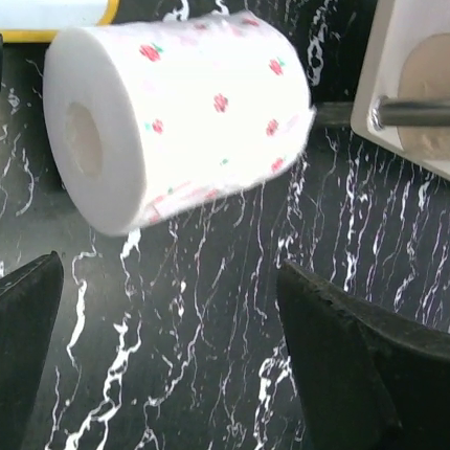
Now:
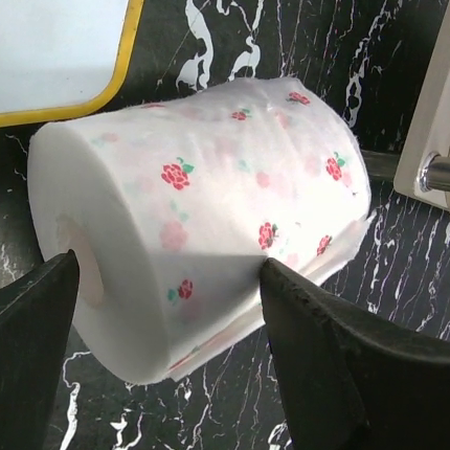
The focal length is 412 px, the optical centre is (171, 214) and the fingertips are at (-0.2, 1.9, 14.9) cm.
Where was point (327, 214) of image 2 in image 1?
[271, 97]
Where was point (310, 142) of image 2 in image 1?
[256, 48]
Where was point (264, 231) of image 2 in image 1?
[218, 100]
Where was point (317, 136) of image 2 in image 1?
[263, 45]
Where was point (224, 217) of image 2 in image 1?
[186, 83]
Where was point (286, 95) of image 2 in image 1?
[240, 20]
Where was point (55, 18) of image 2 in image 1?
out of view
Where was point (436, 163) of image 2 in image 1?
[385, 104]
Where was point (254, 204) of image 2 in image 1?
[210, 79]
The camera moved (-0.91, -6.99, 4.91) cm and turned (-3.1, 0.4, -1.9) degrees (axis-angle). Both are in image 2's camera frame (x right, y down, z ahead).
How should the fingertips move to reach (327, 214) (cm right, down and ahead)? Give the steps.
Same point in image 1: (271, 97)
Lens distortion: small
Corrected for the turn = (271, 97) rotated by (3.1, -0.4, 1.9) degrees = (274, 76)
Parallax in y = 76 - 214 = -138 px
Pixels from centre = 76 - 214 = -138 px
Depth = (focal length * move down - pixels from centre * move ahead) / parallax = (412 * (-6.99) - (-138) * 4.91) / (-138) = (-2879.88 - (-677.58)) / (-138) = -2202.3 / (-138) = 16.0 cm
Right of the camera = (x - centre x) * depth / focal length = (327 - 171) * 16.0 / 412 = 6.1 cm
Down from the camera = (y - centre y) * depth / focal length = (214 - 214) * 16.0 / 412 = 0.0 cm
Offset = (right, down, depth) - fingertips = (6.1, 0.0, 16.0) - (-0.2, 1.9, 14.9) = (6.3, -1.9, 1.1) cm
If I closed now, would that point be between the fingertips? no
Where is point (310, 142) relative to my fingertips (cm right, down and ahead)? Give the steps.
Same point in image 1: (256, 48)
Lens distortion: small
Corrected for the turn = (256, 48) rotated by (3.1, -0.4, 1.9) degrees = (261, 25)
Parallax in y = 25 - 142 = -117 px
Pixels from centre = 25 - 214 = -189 px
Depth = (focal length * move down - pixels from centre * move ahead) / parallax = (412 * (-6.99) - (-189) * 4.91) / (-117) = (-2879.88 - (-927.99)) / (-117) = -1951.89 / (-117) = 16.7 cm
Right of the camera = (x - centre x) * depth / focal length = (310 - 171) * 16.7 / 412 = 5.6 cm
Down from the camera = (y - centre y) * depth / focal length = (142 - 214) * 16.7 / 412 = -2.9 cm
Offset = (right, down, depth) - fingertips = (5.6, -2.9, 16.7) - (-0.2, 1.9, 14.9) = (5.8, -4.8, 1.8) cm
If I closed now, would that point be between the fingertips? no
